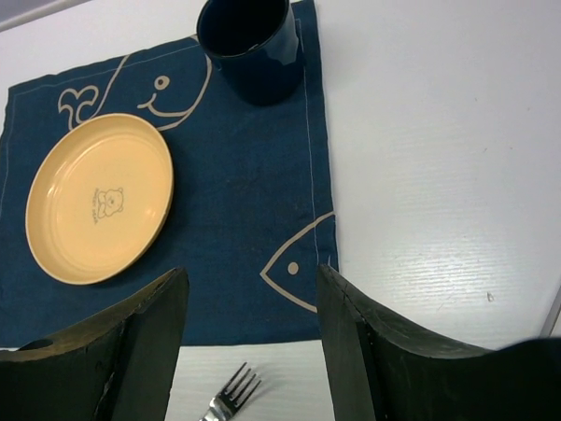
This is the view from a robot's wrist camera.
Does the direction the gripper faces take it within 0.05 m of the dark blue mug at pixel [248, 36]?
Yes
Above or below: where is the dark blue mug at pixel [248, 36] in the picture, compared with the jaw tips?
Above
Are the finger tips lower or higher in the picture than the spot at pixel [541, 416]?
Higher
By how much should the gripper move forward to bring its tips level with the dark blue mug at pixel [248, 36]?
31.2 cm
